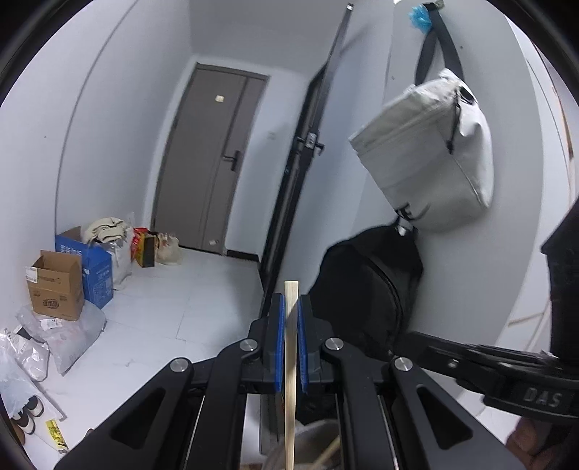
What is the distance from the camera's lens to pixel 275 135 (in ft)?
6.82

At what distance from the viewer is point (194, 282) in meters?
1.53

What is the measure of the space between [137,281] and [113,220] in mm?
463

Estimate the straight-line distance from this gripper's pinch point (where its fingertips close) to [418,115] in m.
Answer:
0.25

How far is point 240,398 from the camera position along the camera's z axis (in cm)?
5.8

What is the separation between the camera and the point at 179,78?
160.2 cm

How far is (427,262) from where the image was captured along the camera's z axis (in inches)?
14.35

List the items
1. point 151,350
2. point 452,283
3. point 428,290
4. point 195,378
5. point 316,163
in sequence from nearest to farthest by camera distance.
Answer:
point 195,378, point 452,283, point 428,290, point 151,350, point 316,163

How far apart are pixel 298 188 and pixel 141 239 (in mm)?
1298

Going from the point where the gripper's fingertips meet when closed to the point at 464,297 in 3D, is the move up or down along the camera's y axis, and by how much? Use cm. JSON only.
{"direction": "down", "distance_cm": 4.6}

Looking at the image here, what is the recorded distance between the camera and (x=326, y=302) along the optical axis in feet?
1.38

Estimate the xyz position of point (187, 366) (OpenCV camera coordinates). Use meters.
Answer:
(-0.036, 0.042, 0.065)

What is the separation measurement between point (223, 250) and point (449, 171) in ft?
7.48

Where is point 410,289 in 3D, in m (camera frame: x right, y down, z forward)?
(0.206, 0.071, 0.334)

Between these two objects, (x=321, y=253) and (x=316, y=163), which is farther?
(x=316, y=163)

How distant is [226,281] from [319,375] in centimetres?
173.5

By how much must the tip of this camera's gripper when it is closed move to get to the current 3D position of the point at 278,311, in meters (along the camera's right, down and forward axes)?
(-0.005, -0.005, -0.029)

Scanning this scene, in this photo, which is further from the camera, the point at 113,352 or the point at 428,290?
the point at 113,352

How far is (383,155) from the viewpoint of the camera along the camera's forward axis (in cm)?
25.8

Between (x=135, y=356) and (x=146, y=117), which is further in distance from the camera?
(x=146, y=117)

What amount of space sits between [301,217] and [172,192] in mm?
1571

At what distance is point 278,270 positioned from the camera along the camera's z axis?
0.87 metres

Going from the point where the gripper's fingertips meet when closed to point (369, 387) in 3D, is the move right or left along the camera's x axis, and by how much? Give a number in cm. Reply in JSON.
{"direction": "right", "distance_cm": 2.6}

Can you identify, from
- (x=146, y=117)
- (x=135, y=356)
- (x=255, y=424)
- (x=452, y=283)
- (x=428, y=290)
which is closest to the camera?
(x=452, y=283)

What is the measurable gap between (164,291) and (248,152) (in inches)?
60.43

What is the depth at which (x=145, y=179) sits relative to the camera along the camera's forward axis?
175.5 cm

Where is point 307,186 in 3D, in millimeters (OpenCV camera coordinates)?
(100, -332, 1198)
